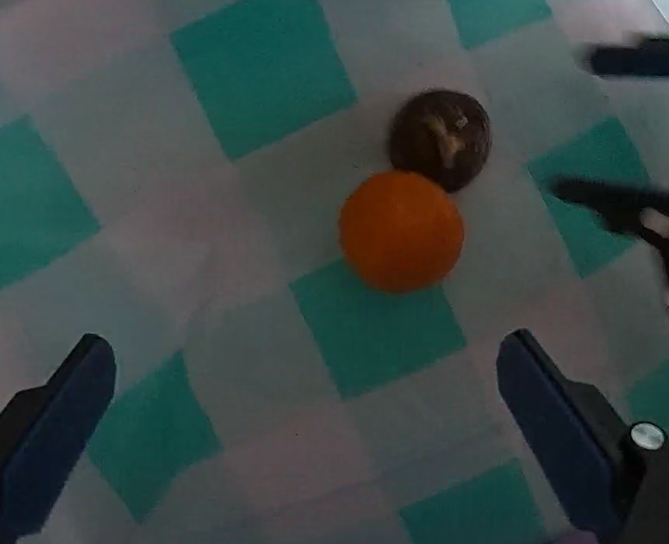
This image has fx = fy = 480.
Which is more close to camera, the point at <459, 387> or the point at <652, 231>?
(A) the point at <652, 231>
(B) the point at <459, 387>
(A)
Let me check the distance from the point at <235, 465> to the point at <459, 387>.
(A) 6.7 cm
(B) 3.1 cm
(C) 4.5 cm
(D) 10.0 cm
(D)
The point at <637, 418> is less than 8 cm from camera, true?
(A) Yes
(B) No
(B)
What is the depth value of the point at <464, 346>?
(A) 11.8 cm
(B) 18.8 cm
(B)
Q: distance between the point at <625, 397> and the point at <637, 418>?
1.4 cm.
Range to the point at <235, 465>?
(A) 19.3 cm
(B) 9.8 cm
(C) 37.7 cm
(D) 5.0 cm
(A)
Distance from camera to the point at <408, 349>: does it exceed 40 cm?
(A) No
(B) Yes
(A)
